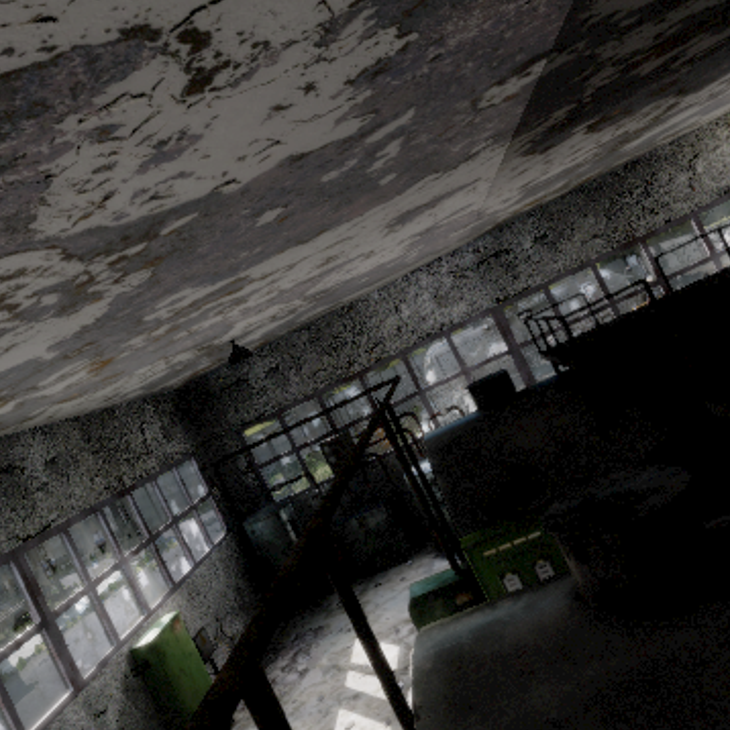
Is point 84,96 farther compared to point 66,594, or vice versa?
point 66,594

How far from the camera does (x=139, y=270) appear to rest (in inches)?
209

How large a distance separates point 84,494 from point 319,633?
21.4 feet

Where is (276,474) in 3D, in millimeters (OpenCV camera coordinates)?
(-7107, 8525, 50291)

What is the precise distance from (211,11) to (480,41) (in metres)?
2.27

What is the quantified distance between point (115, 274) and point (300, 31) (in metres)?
2.83

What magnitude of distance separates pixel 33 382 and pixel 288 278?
145 inches

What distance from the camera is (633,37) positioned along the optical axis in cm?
595

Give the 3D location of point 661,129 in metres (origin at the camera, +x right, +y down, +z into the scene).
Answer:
(5.83, -4.69, 13.73)

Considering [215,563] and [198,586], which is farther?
[215,563]

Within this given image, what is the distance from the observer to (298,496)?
1862cm

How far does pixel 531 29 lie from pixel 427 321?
1355 cm

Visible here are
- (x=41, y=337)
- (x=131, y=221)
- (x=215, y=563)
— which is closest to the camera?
(x=131, y=221)

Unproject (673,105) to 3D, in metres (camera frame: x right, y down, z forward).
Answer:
(4.94, -4.21, 11.19)

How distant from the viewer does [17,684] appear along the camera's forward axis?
77.1ft

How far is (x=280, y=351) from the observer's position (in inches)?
724

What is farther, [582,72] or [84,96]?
[582,72]

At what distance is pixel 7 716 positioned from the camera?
8.42 meters

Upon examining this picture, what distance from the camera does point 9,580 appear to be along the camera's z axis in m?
50.1

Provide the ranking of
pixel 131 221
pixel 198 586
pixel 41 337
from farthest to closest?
pixel 198 586, pixel 41 337, pixel 131 221

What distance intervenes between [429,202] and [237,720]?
414 inches

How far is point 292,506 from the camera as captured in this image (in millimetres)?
18658

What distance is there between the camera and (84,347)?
7.15m
